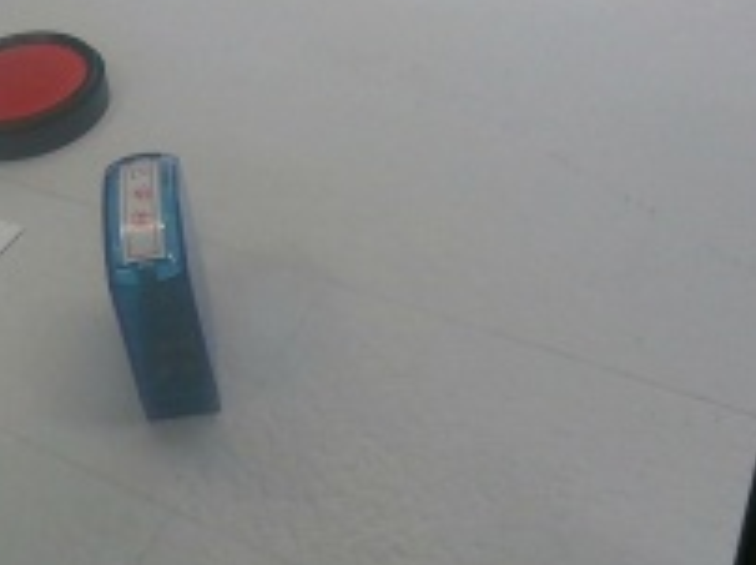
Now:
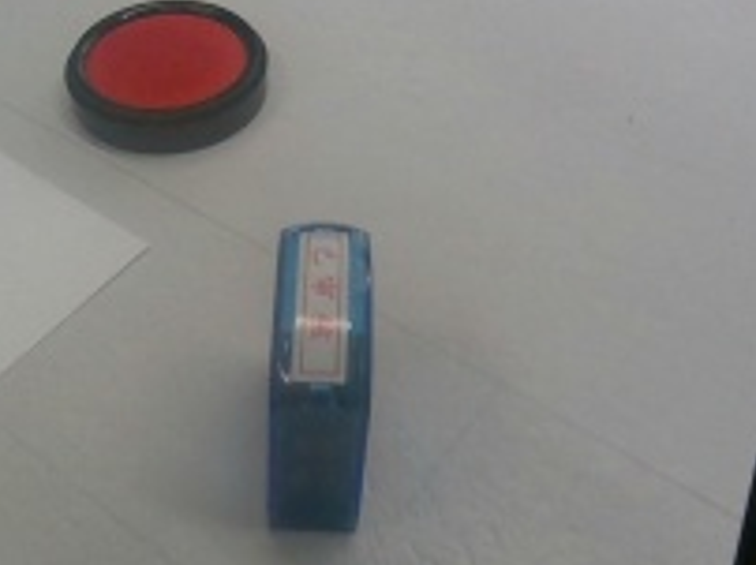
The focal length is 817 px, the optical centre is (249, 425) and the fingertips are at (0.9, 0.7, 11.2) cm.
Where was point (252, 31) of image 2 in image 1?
[88, 47]
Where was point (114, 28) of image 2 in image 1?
out of view
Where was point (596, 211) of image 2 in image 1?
[393, 140]
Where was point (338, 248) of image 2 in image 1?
[149, 167]
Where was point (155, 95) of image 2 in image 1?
[10, 109]
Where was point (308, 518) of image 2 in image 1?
[176, 401]
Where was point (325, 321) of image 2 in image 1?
[143, 217]
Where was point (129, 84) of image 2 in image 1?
out of view
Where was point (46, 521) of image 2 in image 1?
out of view
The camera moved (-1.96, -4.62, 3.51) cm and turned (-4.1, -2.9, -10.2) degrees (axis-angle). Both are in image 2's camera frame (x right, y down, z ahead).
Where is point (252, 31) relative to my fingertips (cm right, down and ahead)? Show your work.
Same point in image 1: (88, 47)
Lens distortion: small
Corrected for the turn = (88, 47) rotated by (4.1, 2.9, 10.2) degrees = (202, -43)
Parallax in y = -43 - 31 = -74 px
Pixels from centre = -43 - 425 = -468 px
Depth = (focal length * move down - pixels from centre * move ahead) / parallax = (817 * (-4.62) - (-468) * 3.51) / (-74) = (-3774.54 - (-1642.68)) / (-74) = -2131.86 / (-74) = 28.8 cm
Right of the camera = (x - centre x) * depth / focal length = (252 - 249) * 28.8 / 817 = 0.1 cm
Down from the camera = (y - centre y) * depth / focal length = (31 - 425) * 28.8 / 817 = -13.9 cm
Offset = (right, down, depth) - fingertips = (0.1, -13.9, 28.8) - (0.9, 0.7, 11.2) = (-0.8, -14.6, 17.6) cm
Would the fingertips close on that exact spot? no
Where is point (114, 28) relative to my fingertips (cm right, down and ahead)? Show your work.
Same point in image 1: out of view, so can't triangulate
Estimated depth ~ 28.8 cm
Right of the camera = (x - centre x) * depth / focal length = (114 - 249) * 28.8 / 817 = -4.8 cm
Down from the camera = (y - centre y) * depth / focal length = (28 - 425) * 28.8 / 817 = -14.0 cm
Offset = (right, down, depth) - fingertips = (-4.8, -14.0, 28.8) - (0.9, 0.7, 11.2) = (-5.7, -14.7, 17.6) cm
Would the fingertips close on that exact spot? no
